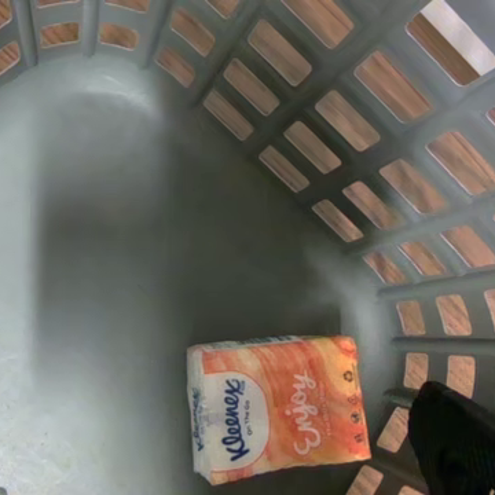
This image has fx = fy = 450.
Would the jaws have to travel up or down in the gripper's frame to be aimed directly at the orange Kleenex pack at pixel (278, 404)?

Down

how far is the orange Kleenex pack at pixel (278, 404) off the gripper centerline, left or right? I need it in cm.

Right 3 centimetres

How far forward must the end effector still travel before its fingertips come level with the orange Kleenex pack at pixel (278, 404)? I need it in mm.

About 63 millimetres

